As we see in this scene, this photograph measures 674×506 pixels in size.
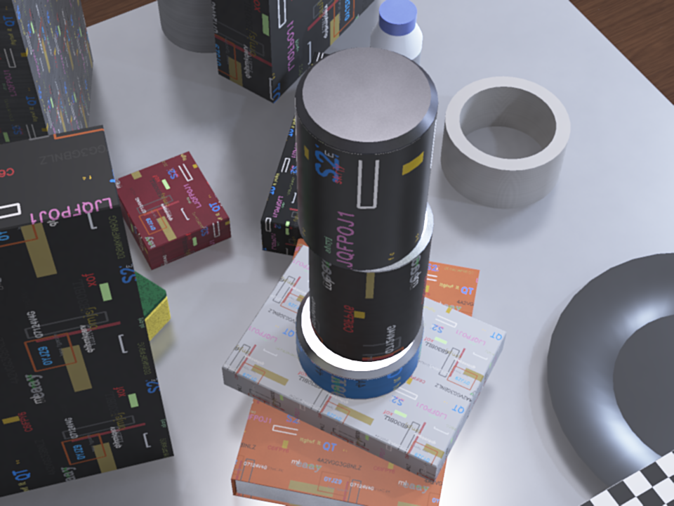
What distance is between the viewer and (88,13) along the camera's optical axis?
2.02m

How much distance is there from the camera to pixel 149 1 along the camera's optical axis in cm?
203.9

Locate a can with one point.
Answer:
(364, 156)

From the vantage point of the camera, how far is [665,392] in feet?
2.88

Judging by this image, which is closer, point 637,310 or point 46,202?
point 46,202

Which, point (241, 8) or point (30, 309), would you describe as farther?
point (241, 8)

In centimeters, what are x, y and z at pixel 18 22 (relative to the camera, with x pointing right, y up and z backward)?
(-19.6, 14.2, -76.1)

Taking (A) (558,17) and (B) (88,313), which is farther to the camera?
(A) (558,17)

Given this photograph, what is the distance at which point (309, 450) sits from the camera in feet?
2.70

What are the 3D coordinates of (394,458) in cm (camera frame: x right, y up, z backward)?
(3.8, -13.5, -81.1)

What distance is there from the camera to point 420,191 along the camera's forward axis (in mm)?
664

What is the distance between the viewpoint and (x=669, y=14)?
6.670 feet

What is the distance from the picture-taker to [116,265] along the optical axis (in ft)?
2.17

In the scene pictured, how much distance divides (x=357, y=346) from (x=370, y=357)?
15 mm

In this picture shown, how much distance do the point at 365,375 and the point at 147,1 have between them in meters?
1.38

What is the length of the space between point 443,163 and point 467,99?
5.5 cm

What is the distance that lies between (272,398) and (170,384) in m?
0.09

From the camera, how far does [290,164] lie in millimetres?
952
